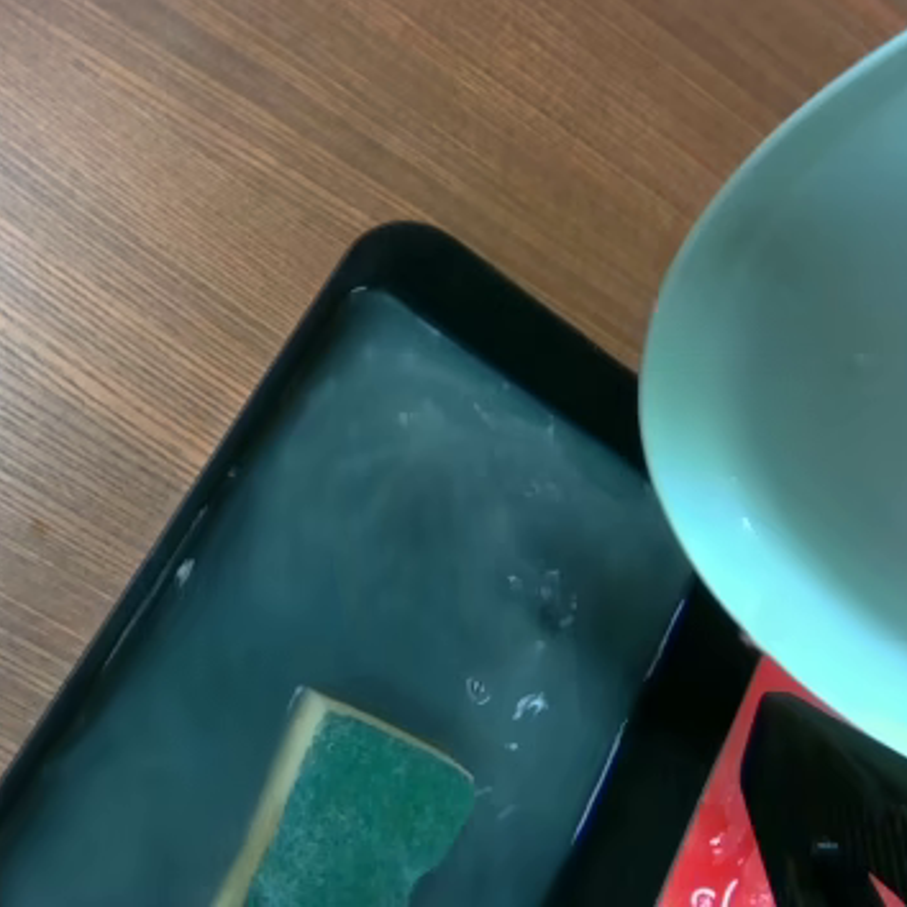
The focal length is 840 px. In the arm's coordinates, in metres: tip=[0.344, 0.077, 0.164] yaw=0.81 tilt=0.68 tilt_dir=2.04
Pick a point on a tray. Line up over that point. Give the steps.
Tray: at (418, 562)
Spot straight below the gripper: (184, 649)
Offset right in the picture ~ 0.078 m
Offset up in the picture ~ 0.029 m
Picture right, in the arm's axes = (cos(yaw), sin(yaw)) = (cos(0.81), sin(0.81)) = (0.689, 0.724)
Picture up, in the arm's axes = (-sin(yaw), cos(yaw)) = (-0.724, 0.689)
Move = offset right * picture right + offset up * picture up = 0.078 * (0.689, 0.724) + 0.029 * (-0.724, 0.689) = (0.033, 0.076) m
Target = tip + move = (0.344, 0.077) + (0.033, 0.076) = (0.377, 0.153) m
Distance to move = sqrt(0.033**2 + 0.076**2) = 0.083 m
Lined up before the move (within 0.02 m)? 0.083 >= 0.02, so no
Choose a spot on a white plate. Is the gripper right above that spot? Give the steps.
White plate: at (898, 357)
Spot straight below the gripper: (184, 649)
Offset right in the picture ~ 0.112 m
Offset up in the picture ~ 0.059 m
Picture right, in the arm's axes = (cos(yaw), sin(yaw)) = (cos(0.81), sin(0.81)) = (0.689, 0.724)
Picture up, in the arm's axes = (-sin(yaw), cos(yaw)) = (-0.724, 0.689)
Move = offset right * picture right + offset up * picture up = 0.112 * (0.689, 0.724) + 0.059 * (-0.724, 0.689) = (0.034, 0.122) m
Target = tip + move = (0.344, 0.077) + (0.034, 0.122) = (0.378, 0.199) m
Distance to move = sqrt(0.034**2 + 0.122**2) = 0.127 m
Lined up (within 0.02 m)? 0.127 >= 0.02, so no
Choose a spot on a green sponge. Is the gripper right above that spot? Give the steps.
Green sponge: at (367, 795)
Spot straight below the gripper: (184, 649)
Offset right in the picture ~ 0.051 m
Offset up in the picture ~ -0.041 m
Picture right, in the arm's axes = (cos(yaw), sin(yaw)) = (cos(0.81), sin(0.81)) = (0.689, 0.724)
Picture up, in the arm's axes = (-sin(yaw), cos(yaw)) = (-0.724, 0.689)
Move = offset right * picture right + offset up * picture up = 0.051 * (0.689, 0.724) + (-0.041) * (-0.724, 0.689) = (0.065, 0.009) m
Target = tip + move = (0.344, 0.077) + (0.065, 0.009) = (0.409, 0.086) m
Distance to move = sqrt(0.065**2 + 0.009**2) = 0.066 m
Lined up (within 0.02 m)? 0.066 >= 0.02, so no
